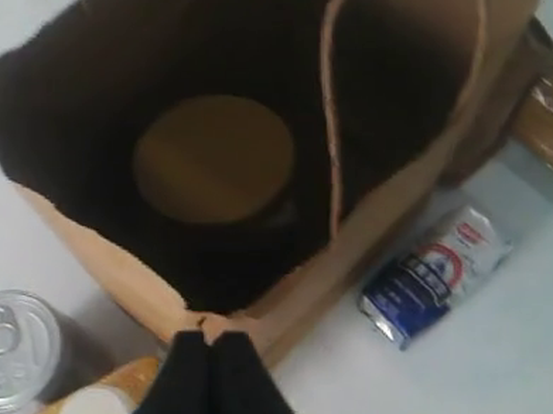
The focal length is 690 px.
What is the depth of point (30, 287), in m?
0.560
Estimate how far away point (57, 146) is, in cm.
38.2
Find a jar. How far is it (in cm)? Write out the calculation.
Location: (214, 158)
Edges: (132, 161), (294, 161)
Span in pixels = 294 − 132 = 162 px
Actual span ≈ 9.3 cm
Distance = focal length × actual span / span in pixels = 690 × 9.3 / 162 = 39.6 cm
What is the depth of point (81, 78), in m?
0.374
